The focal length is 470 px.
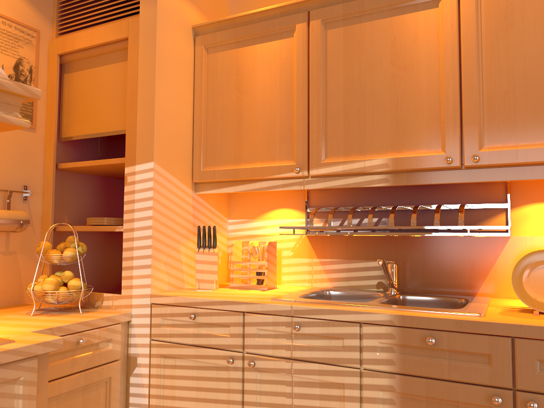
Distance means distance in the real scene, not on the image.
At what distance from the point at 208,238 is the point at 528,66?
4.71 feet

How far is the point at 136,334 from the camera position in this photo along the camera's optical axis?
78.5 inches

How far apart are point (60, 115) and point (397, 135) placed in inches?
65.9

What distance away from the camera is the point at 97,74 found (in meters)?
2.29

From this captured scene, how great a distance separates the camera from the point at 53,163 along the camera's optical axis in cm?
231

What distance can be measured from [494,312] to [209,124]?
143 cm

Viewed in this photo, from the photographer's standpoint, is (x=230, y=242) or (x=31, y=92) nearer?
(x=31, y=92)

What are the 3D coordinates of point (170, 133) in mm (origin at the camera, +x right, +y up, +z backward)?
(-454, 316, -2115)

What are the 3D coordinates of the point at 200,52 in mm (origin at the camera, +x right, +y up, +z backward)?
(-346, 730, -2266)

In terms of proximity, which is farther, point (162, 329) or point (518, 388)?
point (162, 329)

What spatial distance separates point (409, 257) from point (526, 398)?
0.82m

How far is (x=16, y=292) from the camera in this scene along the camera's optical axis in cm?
219

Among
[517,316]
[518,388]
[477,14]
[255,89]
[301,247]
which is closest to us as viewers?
[518,388]

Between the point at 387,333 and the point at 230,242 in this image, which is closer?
the point at 387,333

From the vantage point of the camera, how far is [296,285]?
2320 millimetres

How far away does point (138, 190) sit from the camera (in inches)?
80.2

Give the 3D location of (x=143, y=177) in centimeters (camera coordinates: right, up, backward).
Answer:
(-55, 11, -203)

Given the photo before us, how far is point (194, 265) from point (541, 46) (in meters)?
1.66

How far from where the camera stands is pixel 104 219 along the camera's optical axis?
7.24ft

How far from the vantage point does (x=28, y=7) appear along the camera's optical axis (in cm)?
227

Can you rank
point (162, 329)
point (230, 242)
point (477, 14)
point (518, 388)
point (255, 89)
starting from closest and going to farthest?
point (518, 388)
point (477, 14)
point (162, 329)
point (255, 89)
point (230, 242)

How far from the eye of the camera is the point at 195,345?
73.9 inches

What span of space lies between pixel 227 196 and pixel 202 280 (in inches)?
21.6
